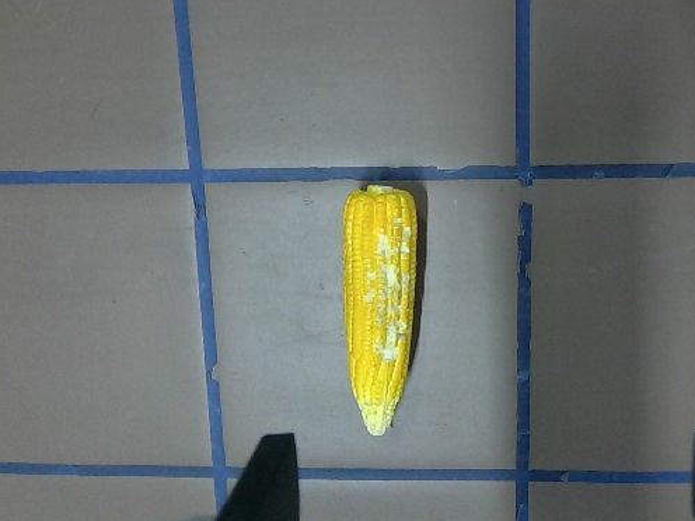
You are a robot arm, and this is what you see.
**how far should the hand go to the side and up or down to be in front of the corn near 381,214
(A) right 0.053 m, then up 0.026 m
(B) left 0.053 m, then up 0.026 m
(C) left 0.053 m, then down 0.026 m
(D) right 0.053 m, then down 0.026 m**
B

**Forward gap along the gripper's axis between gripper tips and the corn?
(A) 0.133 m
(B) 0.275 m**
B

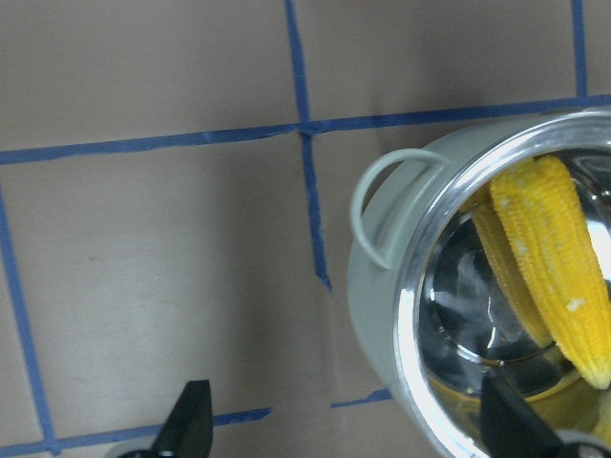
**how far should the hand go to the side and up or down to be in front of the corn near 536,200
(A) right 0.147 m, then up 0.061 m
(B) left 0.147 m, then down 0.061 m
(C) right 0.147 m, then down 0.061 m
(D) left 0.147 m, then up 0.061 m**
A

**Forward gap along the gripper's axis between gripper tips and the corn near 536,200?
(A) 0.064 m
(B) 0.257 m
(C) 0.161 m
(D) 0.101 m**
C

